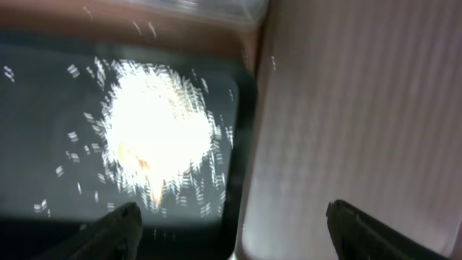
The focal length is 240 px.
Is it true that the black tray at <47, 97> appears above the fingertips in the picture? Yes.
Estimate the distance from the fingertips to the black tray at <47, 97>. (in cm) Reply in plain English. It measures 20.8 centimeters.
